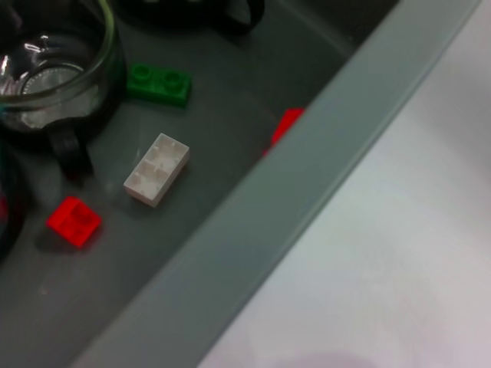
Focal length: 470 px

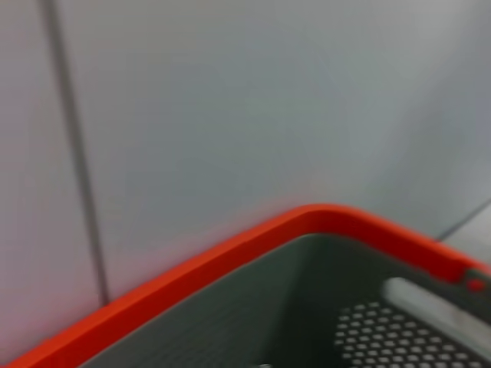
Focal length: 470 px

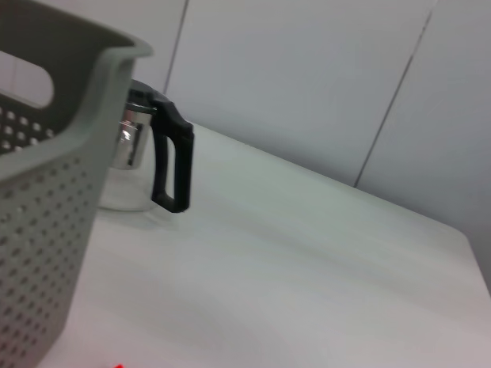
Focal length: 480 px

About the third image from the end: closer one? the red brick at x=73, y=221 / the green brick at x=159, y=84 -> Of the red brick at x=73, y=221 and the green brick at x=159, y=84, the camera is closer to the red brick.
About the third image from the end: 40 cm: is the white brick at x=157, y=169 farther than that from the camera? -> No.
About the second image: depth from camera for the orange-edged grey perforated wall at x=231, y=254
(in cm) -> The orange-edged grey perforated wall at x=231, y=254 appears at a camera distance of 32.2 cm.
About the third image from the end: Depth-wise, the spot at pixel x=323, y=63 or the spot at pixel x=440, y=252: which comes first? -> Out of the spot at pixel x=323, y=63 and the spot at pixel x=440, y=252, closest to the camera is the spot at pixel x=440, y=252.
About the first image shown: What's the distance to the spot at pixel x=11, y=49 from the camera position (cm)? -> The spot at pixel x=11, y=49 appears at a camera distance of 23.3 cm.
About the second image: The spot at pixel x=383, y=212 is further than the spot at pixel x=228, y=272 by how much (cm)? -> Behind the spot at pixel x=228, y=272, at a greater camera distance, sits the spot at pixel x=383, y=212, by 17.8 cm.
